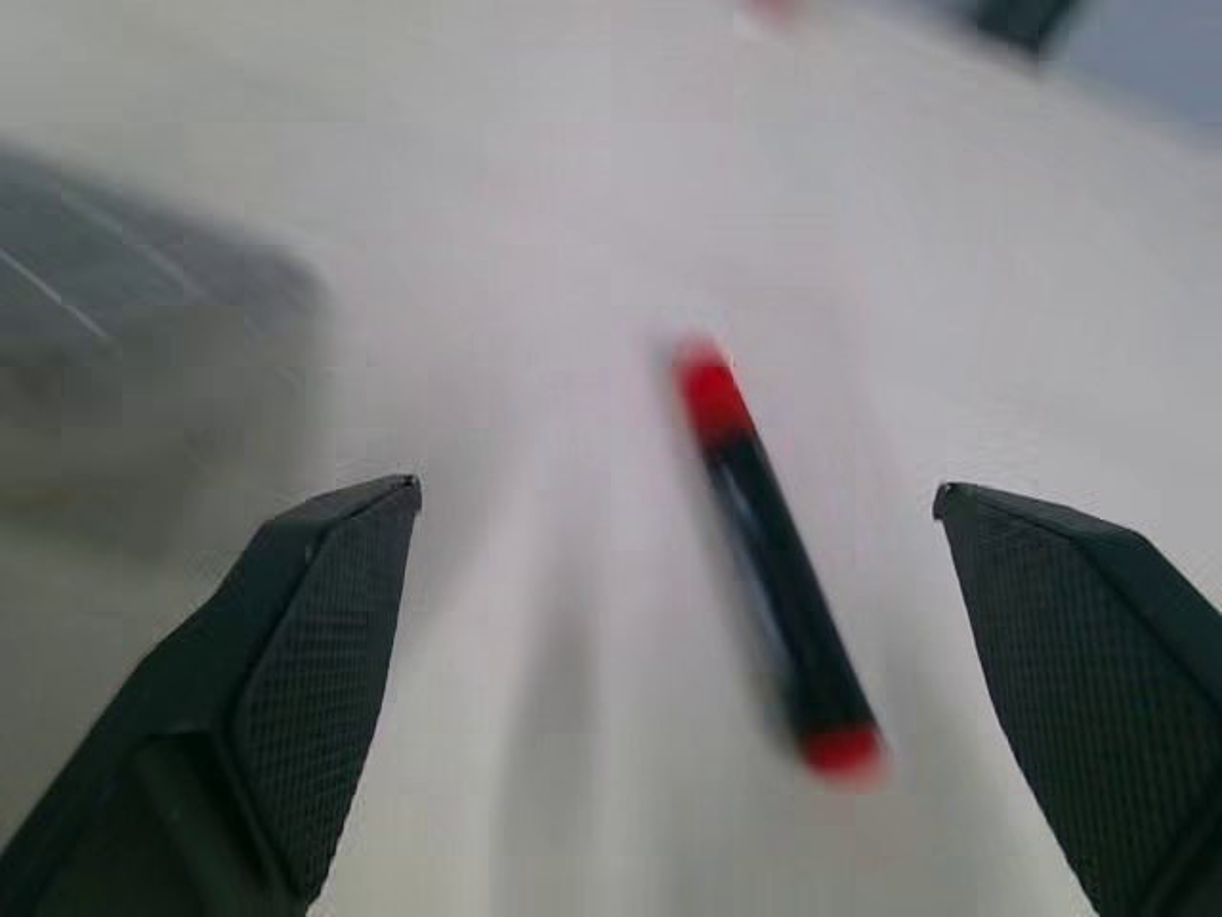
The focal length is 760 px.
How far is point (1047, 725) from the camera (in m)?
0.076
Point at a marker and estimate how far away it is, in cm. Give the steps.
Pixel: (776, 564)
Endpoints: (735, 575), (804, 547)
Span in the image = √((804 - 735)² + (575 - 547)²) = 74 px
Real span ≈ 2.0 cm
Depth = focal length · real span / span in the image = 760 · 2.0 / 74 = 20.5 cm
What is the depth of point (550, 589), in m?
0.191
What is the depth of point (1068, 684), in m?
0.073
